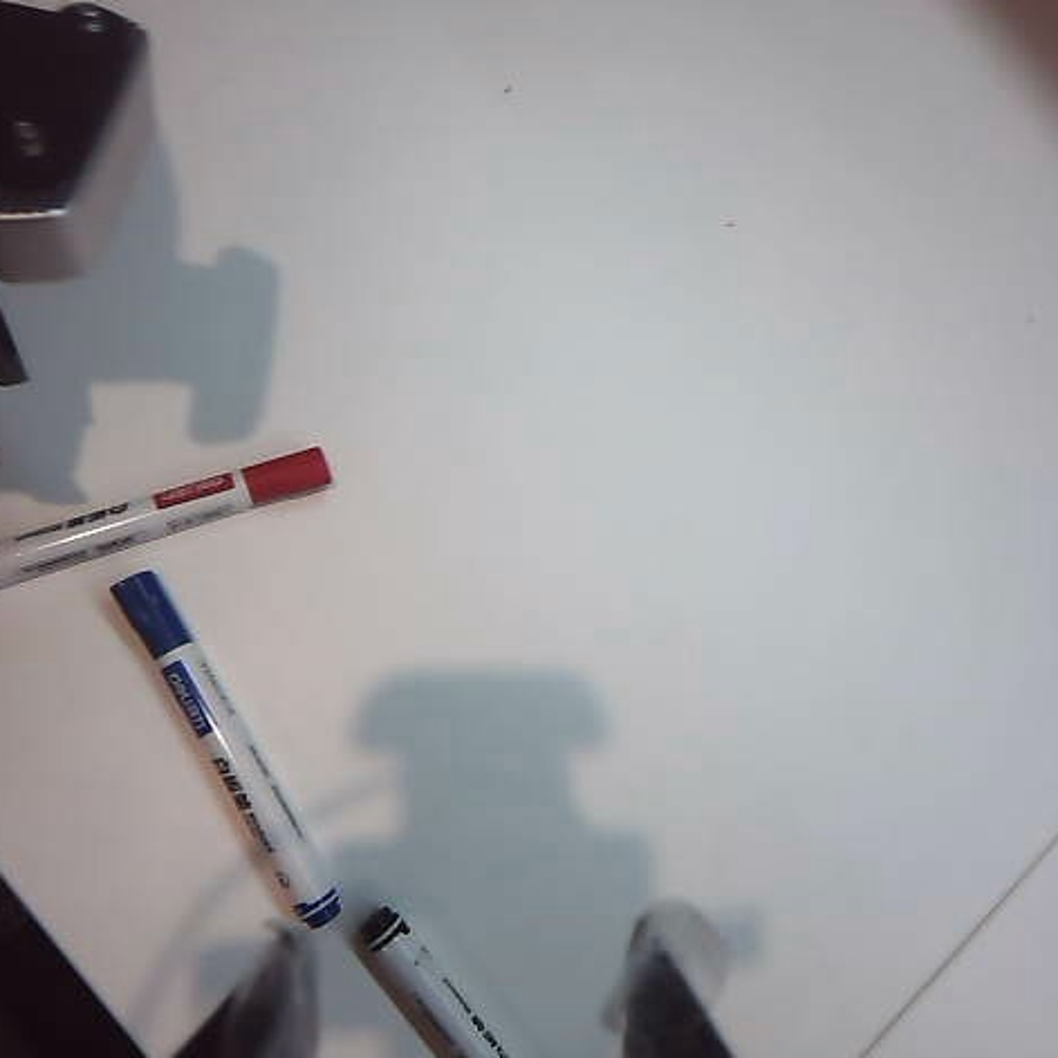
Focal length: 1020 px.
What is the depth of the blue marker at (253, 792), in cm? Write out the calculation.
Physical size ≈ 14.2 cm
Edge pixels: (130, 578), (327, 920)
Size in the image = √((327 − 130)² + (920 − 578)²) = 395 px
Depth = focal length × physical size / size in the image = 1020 × 14.2 / 395 = 36.7 cm
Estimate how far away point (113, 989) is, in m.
0.357
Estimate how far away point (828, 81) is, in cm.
50.4
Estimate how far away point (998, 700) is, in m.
0.463
